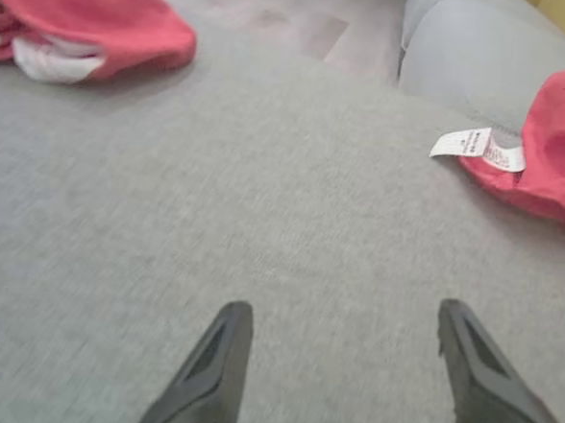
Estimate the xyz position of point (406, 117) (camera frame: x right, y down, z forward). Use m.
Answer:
(0.093, -0.070, 0.355)

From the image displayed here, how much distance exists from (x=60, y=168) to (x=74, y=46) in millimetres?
71

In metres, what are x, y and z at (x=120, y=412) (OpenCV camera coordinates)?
(-0.047, 0.058, 0.135)

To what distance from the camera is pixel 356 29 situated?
226.4cm

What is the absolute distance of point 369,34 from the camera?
226.1 cm

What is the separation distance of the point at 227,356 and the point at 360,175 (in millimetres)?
185

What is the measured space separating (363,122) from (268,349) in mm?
201

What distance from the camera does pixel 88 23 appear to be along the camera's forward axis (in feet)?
0.874

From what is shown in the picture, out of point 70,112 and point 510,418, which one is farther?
point 70,112

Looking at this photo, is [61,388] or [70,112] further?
[70,112]

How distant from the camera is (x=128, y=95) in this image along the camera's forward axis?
10.51 inches

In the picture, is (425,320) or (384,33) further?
(384,33)

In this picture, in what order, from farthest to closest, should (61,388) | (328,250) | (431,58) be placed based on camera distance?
(431,58) > (328,250) > (61,388)

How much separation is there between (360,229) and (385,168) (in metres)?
0.067

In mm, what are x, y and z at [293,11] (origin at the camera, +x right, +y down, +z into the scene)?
(57, -851, 2148)

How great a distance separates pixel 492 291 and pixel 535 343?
0.031 meters

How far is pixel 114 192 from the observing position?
0.665 ft

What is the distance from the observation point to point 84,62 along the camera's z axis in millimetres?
246

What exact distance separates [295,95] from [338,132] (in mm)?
50

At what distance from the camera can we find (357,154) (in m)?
0.277

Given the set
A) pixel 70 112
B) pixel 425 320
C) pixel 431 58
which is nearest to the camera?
pixel 425 320

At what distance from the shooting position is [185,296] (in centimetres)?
17.0

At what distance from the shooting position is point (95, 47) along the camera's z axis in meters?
0.246
